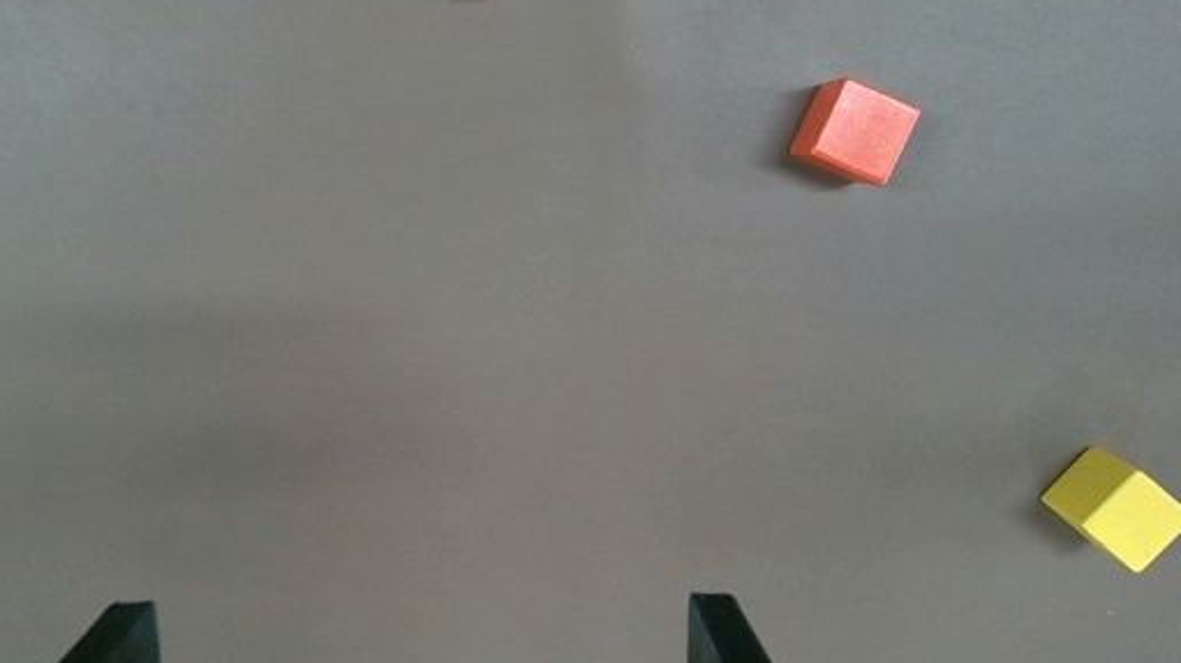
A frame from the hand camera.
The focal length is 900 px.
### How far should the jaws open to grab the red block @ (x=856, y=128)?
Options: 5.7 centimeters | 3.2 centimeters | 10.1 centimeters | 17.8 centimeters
5.7 centimeters

